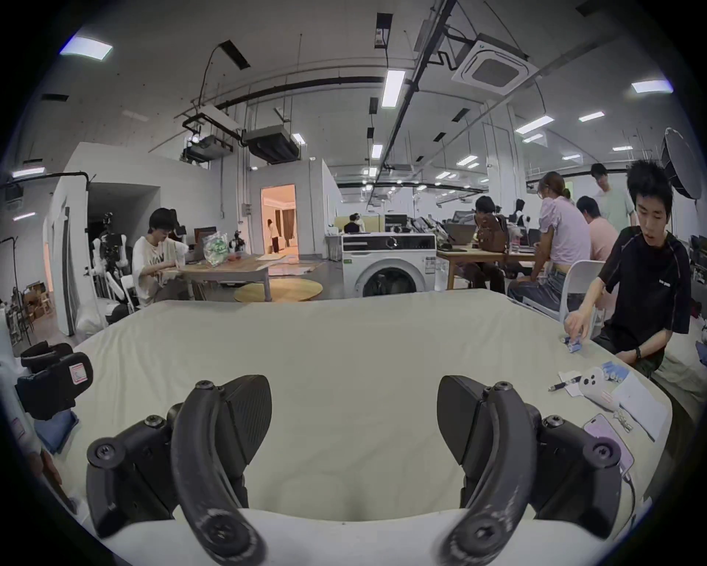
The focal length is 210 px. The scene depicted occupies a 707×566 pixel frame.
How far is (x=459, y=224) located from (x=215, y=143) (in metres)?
5.68

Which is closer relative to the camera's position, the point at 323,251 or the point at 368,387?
the point at 368,387

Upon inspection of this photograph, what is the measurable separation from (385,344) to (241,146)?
6.54m

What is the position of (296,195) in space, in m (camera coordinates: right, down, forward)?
(-1.683, -2.589, 5.672)

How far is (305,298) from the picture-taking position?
1515 millimetres

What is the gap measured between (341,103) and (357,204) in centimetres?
368.9

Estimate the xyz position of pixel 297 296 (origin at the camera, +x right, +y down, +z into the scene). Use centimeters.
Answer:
(-42.3, 10.3, 155.2)

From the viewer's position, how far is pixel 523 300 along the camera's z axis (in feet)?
3.62

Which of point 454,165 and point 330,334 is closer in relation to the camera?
point 330,334

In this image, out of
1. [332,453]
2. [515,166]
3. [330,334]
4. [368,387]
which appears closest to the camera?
[332,453]

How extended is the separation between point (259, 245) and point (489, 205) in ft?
19.66

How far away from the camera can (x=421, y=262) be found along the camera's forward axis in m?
1.25

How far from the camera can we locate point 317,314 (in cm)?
79.7

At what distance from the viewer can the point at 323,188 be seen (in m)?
5.73

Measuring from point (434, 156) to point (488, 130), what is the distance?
2.61 metres

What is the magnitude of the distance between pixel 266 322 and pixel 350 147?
805.5 centimetres

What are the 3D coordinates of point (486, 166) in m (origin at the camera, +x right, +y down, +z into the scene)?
(4.306, -3.779, 5.200)

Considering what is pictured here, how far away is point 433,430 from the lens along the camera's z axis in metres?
0.27

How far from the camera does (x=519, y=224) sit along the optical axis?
302.5 cm

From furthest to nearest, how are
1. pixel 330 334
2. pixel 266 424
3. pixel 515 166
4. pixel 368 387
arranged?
pixel 515 166 → pixel 330 334 → pixel 368 387 → pixel 266 424

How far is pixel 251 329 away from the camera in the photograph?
0.66 meters

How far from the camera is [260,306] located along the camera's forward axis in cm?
90.9

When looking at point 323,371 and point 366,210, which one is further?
point 366,210
